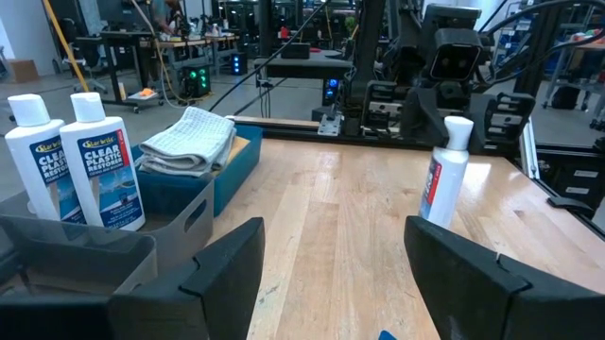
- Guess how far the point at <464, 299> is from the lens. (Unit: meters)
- Maybe 0.073 m.
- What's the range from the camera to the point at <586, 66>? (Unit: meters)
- About 3.693 m.
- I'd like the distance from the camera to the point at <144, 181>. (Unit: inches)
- About 16.7 in.
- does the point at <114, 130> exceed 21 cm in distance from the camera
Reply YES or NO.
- YES
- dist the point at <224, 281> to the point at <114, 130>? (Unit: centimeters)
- Looks like 36.4 cm.
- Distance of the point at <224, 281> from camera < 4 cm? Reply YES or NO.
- NO
